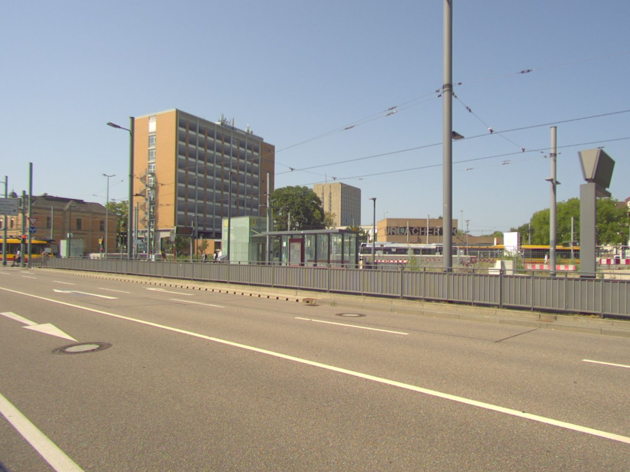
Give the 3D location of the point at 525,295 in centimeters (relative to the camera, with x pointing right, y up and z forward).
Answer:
(491, -134, 992)

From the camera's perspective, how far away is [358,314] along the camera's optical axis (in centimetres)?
1118

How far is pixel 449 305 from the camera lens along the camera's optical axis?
11.1m

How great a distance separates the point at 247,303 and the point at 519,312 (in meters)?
7.71

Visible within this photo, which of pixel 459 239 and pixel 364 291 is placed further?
pixel 459 239

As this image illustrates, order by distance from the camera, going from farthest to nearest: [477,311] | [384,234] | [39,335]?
[384,234], [477,311], [39,335]

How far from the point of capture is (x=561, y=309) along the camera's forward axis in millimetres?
9376

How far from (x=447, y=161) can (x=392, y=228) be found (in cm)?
6497

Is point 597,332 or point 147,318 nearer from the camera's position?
point 597,332

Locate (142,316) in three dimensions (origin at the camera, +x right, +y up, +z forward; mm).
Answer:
(-3844, -1764, 9835)

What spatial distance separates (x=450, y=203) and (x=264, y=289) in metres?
7.74

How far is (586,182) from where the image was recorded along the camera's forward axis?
30.5 feet

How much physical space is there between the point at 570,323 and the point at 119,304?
11453 millimetres

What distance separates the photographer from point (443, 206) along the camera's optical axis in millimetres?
11548

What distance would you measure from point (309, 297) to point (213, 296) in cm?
364

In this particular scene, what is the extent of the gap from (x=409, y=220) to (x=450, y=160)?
215 ft

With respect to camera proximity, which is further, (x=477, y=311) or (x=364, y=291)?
(x=364, y=291)

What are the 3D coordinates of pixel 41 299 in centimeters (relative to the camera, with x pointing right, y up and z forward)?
(-834, -188, 1352)

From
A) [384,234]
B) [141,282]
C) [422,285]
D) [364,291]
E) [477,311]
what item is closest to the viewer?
[477,311]

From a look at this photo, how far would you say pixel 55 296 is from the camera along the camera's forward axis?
14.7 meters

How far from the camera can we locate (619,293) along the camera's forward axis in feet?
28.4

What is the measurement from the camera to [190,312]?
423 inches

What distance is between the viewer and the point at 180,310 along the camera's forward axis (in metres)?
11.3
